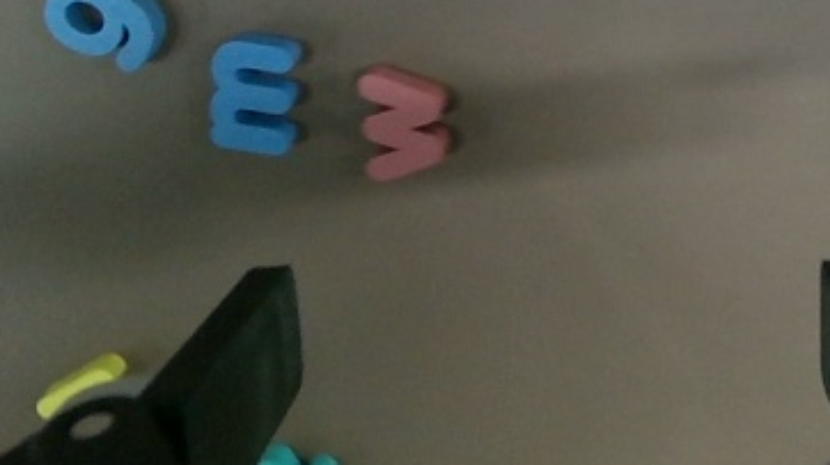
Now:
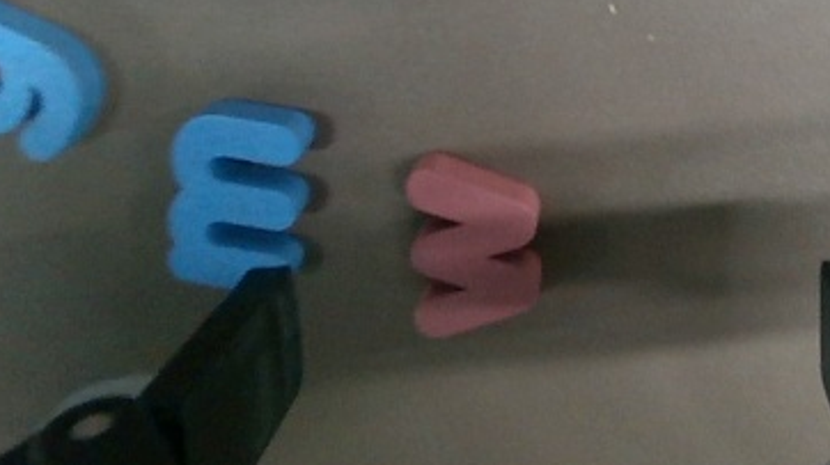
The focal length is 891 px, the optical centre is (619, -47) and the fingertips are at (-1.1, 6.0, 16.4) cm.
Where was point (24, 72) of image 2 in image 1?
[117, 16]
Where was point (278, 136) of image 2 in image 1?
[278, 54]
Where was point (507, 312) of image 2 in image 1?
[426, 163]
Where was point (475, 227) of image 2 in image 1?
[403, 110]
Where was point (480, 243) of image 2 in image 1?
[406, 121]
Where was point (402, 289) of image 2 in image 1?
[357, 149]
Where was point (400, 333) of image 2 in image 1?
[355, 177]
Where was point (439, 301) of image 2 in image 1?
[380, 157]
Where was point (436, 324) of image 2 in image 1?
[380, 172]
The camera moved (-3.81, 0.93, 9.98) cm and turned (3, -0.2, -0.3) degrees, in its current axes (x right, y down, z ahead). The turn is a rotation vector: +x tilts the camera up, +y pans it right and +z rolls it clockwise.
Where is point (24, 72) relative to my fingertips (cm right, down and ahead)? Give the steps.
In image 1: (117, 16)
Lens distortion: small
Corrected for the turn = (117, 16) rotated by (-3, 0.2, 0.3) degrees = (118, 60)
Parallax in x = 118 - 24 = 94 px
Pixels from centre = 118 - 619 = -501 px
Depth = (focal length * move right - pixels from centre * move ahead) / parallax = (891 * (-3.81) - (-501) * 9.98) / 94 = (-3394.71 - (-4999.98)) / 94 = 1605.27 / 94 = 17.1 cm
Right of the camera ≈ -11.6 cm
Down from the camera ≈ 2.3 cm
From the fingertips = (right, down, depth) - fingertips = (-11.6, 2.3, 17.1) - (-1.1, 6.0, 16.4) = (-10.5, -3.7, 0.7) cm
Would the fingertips close on that exact spot? no
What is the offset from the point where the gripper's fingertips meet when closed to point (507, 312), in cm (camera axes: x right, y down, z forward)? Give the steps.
In image 1: (426, 163)
Lens distortion: small
Corrected for the turn = (426, 163) rotated by (-3, 0.2, 0.3) degrees = (425, 212)
Parallax in y = 212 - 312 = -100 px
Pixels from centre = 212 - (-47) = 259 px
Depth = (focal length * move down - pixels from centre * move ahead) / parallax = (891 * 0.93 - 259 * 9.98) / (-100) = (828.63 - 2584.82) / (-100) = -1756.19 / (-100) = 17.6 cm
Right of the camera = (x - centre x) * depth / focal length = (507 - 619) * 17.6 / 891 = -2.2 cm
Down from the camera = (y - centre y) * depth / focal length = (312 - (-47)) * 17.6 / 891 = 7.1 cm
From the fingertips = (right, down, depth) - fingertips = (-2.2, 7.1, 17.6) - (-1.1, 6.0, 16.4) = (-1.1, 1.1, 1.2) cm
Would the fingertips close on that exact spot? maybe
